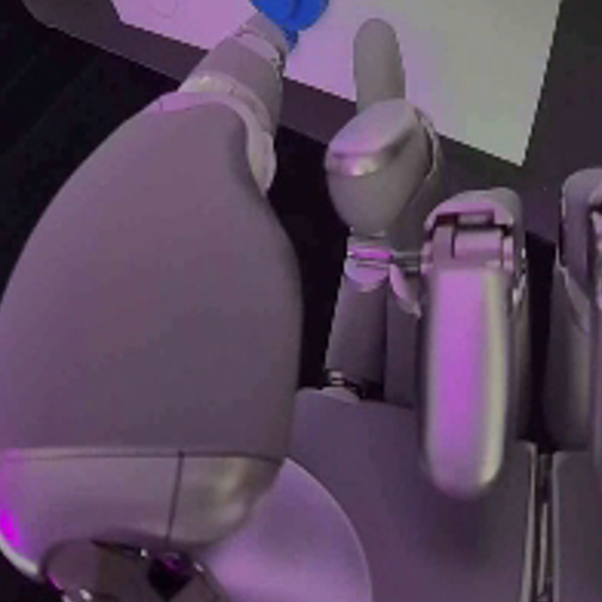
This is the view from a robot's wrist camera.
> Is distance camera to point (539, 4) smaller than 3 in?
no
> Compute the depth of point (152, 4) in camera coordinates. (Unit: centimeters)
around 31.0 cm
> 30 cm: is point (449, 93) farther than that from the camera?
no
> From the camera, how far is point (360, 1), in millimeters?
around 192 mm
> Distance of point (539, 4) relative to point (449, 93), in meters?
around 0.068 m
